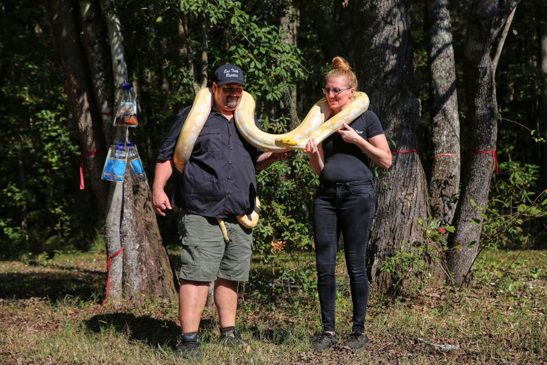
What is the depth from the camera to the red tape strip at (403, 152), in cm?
609.0
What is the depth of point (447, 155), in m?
6.508
